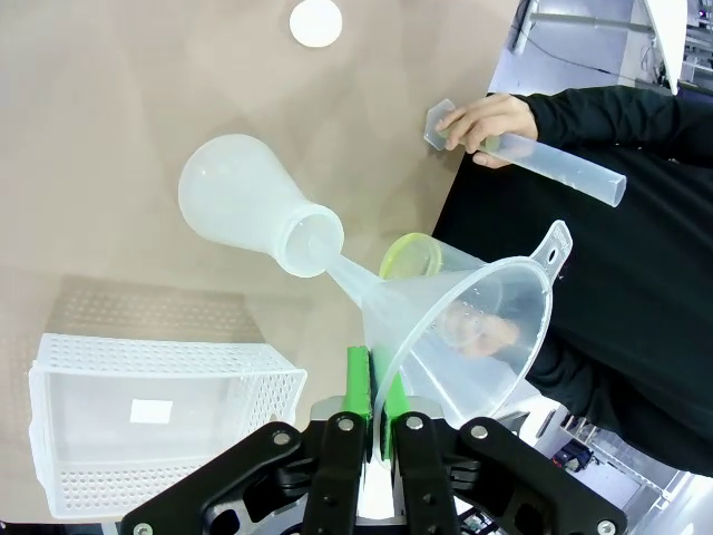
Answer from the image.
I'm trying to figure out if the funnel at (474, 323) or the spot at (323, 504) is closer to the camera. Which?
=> the spot at (323, 504)
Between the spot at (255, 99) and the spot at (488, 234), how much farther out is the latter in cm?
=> 21.3 cm
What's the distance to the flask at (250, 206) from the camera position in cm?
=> 27.1 cm
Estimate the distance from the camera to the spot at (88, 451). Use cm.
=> 37.1 cm
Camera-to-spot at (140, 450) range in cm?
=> 41.6 cm
